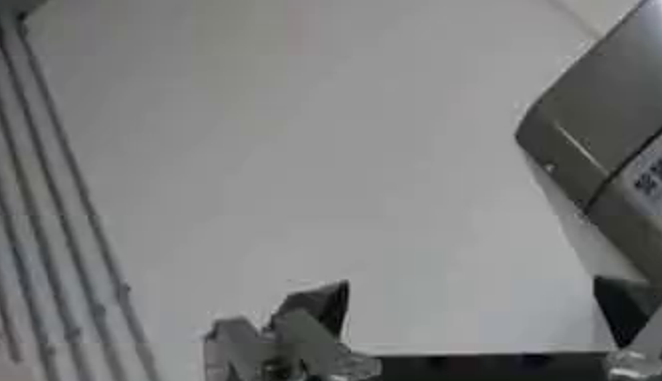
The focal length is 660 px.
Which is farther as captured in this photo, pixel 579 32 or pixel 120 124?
pixel 120 124

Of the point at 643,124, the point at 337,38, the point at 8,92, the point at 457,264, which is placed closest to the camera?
the point at 643,124

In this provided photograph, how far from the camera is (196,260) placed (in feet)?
6.293

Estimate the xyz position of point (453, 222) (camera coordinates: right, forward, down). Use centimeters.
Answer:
(30.2, 159.4, 7.8)

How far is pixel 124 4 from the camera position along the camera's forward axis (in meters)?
2.520

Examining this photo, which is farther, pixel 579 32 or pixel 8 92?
pixel 8 92

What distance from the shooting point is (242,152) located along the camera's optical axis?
1.989 m

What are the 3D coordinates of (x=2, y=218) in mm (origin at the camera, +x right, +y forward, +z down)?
(-1043, 2346, 82)

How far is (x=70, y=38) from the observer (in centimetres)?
258.2

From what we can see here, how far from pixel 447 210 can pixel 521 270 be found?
0.243m

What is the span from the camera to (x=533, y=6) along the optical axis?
171.3cm

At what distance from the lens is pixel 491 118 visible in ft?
5.409

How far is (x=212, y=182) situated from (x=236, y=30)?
53.7cm

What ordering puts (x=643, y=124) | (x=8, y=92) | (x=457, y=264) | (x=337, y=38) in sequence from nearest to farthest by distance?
(x=643, y=124) < (x=457, y=264) < (x=337, y=38) < (x=8, y=92)

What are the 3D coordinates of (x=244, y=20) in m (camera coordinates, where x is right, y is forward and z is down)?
(-0.278, 2.205, -0.560)

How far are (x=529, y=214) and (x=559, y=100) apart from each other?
835 mm

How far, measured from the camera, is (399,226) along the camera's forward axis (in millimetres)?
1659

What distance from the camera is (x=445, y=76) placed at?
1.761 m

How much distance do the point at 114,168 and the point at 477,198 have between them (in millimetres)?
1200

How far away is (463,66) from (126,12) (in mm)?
1357

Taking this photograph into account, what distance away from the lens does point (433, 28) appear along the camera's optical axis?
6.034 ft

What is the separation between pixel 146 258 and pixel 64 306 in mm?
280
